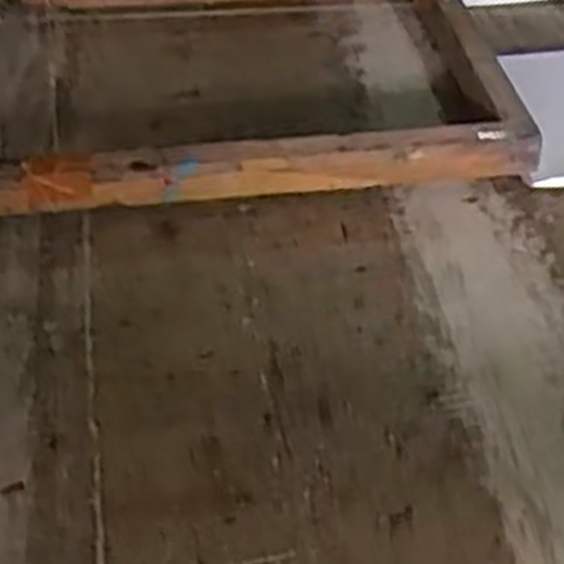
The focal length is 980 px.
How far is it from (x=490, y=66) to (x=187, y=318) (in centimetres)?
37.6

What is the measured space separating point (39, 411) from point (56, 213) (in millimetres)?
191

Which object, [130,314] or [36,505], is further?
[130,314]

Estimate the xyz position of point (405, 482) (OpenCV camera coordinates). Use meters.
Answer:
(0.077, 0.126, 0.609)

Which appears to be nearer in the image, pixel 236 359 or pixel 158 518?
pixel 158 518

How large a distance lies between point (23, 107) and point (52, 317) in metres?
0.31

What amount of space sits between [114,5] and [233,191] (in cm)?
37.9

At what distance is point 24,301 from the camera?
742 mm

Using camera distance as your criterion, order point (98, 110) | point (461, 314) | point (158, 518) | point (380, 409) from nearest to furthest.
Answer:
1. point (158, 518)
2. point (380, 409)
3. point (461, 314)
4. point (98, 110)

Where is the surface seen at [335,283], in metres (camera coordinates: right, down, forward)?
(0.041, 0.002, 0.753)

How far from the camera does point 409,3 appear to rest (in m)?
1.08

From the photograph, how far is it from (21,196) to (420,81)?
406 mm

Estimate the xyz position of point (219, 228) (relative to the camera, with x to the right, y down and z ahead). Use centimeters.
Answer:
(-5.0, -4.3, 81.0)

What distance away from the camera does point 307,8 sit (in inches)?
42.53

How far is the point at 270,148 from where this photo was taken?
32.03 inches

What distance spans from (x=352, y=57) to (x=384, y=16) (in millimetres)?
87

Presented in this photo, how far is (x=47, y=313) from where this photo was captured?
0.73m

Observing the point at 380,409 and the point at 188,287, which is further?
the point at 188,287

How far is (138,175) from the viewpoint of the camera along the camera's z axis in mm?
801

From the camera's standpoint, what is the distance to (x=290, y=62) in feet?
3.36

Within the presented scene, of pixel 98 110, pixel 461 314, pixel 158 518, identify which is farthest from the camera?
pixel 98 110

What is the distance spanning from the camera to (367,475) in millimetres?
616

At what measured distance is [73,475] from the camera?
623mm
